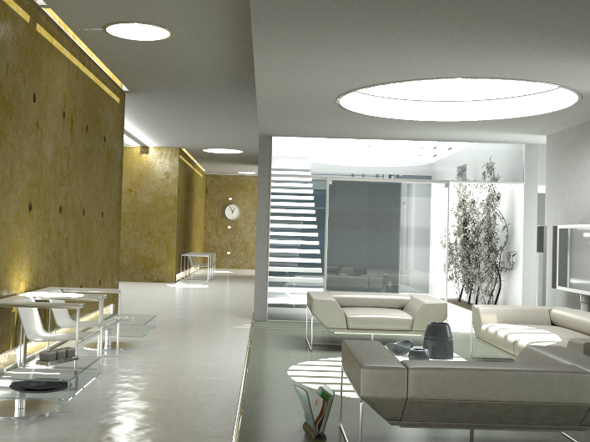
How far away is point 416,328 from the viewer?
809 cm

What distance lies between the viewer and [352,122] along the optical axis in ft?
30.7

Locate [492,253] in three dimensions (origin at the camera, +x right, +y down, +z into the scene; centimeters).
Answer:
(298, 50, 1129)

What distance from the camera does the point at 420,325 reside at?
319 inches

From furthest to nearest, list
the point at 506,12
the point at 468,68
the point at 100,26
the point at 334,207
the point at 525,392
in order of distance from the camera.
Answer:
the point at 334,207, the point at 100,26, the point at 468,68, the point at 506,12, the point at 525,392

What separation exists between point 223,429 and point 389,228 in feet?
21.3

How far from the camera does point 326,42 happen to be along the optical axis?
5.53 metres

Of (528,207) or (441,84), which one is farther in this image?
(528,207)

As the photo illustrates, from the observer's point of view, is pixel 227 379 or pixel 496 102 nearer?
pixel 227 379

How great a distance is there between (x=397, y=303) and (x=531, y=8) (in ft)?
15.7

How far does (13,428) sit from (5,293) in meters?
1.82

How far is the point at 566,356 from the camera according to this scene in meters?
4.51

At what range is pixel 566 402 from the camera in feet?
13.1

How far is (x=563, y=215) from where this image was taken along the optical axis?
950 cm

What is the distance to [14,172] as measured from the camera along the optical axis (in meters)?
6.25

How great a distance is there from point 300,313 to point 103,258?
2.94 meters

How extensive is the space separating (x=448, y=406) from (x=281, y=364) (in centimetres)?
332

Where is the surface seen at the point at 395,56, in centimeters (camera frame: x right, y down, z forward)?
(79, -131, 590)

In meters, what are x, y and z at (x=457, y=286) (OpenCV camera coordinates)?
(3.22, 1.30, 14.80)

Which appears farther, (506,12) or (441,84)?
(441,84)

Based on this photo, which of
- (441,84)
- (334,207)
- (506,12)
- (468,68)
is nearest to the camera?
(506,12)

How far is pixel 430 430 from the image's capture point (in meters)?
4.91

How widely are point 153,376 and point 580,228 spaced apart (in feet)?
16.6
